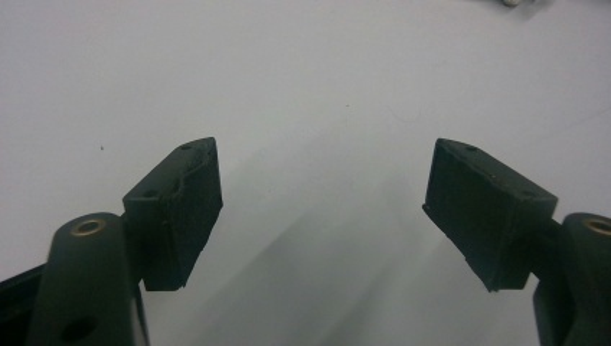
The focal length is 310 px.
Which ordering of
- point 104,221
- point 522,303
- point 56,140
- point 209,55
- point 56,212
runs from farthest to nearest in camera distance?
point 209,55, point 56,140, point 56,212, point 522,303, point 104,221

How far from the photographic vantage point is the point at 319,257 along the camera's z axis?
0.395ft

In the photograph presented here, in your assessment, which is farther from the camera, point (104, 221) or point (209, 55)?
point (209, 55)

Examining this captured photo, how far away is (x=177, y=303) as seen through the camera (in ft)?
0.367

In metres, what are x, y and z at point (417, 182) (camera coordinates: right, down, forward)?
(0.049, 0.004, 0.136)

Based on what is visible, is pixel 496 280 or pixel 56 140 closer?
pixel 496 280

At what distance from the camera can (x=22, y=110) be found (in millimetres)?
166

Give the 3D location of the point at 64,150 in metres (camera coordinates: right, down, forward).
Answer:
(-0.118, -0.011, 0.151)

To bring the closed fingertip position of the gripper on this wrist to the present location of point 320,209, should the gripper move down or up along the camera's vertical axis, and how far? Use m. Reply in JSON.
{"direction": "down", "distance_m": 0.020}

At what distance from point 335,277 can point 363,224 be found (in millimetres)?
25

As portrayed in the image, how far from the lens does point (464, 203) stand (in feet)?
0.285

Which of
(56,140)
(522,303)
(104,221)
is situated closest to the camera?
(104,221)

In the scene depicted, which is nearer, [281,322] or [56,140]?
[281,322]

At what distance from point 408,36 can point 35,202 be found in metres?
0.214

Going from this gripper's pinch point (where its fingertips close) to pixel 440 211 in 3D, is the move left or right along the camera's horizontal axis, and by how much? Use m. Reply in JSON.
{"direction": "right", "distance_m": 0.038}

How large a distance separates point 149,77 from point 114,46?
0.042 meters

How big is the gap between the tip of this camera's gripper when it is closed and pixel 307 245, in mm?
36

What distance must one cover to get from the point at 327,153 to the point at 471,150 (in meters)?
0.066

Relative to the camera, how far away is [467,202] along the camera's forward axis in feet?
0.281

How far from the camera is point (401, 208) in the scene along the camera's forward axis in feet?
0.427

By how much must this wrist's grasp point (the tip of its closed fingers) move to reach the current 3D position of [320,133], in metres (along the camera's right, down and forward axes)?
(0.003, -0.015, 0.045)

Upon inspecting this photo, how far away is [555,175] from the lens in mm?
136

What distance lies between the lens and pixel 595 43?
18.2 centimetres

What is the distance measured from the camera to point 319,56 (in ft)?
0.602

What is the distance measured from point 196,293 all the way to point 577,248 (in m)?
0.111

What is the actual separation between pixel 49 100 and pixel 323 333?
0.186 m

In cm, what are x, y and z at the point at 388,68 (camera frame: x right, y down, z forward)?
(4.7, -5.9, 17.6)
